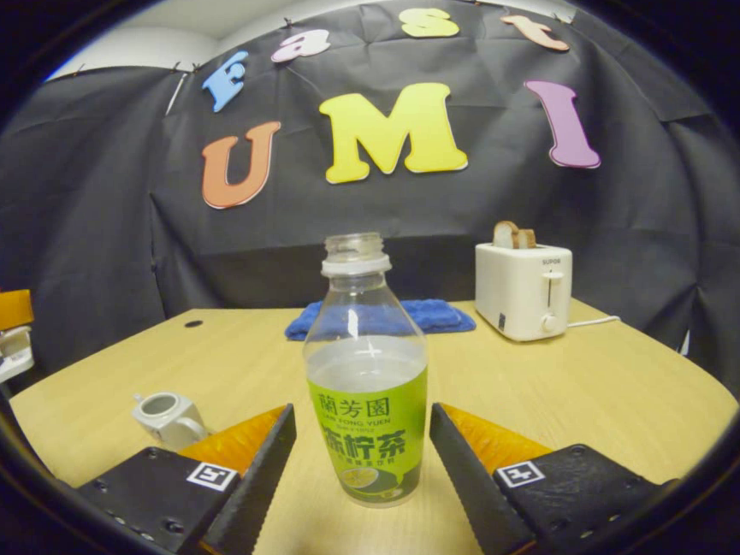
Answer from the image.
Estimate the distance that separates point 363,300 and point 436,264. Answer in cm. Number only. 54.2
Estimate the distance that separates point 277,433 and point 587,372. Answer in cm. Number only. 37.7
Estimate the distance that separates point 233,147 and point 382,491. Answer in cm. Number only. 104.1
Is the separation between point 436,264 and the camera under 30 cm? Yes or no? No.
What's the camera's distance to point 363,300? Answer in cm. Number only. 12.5
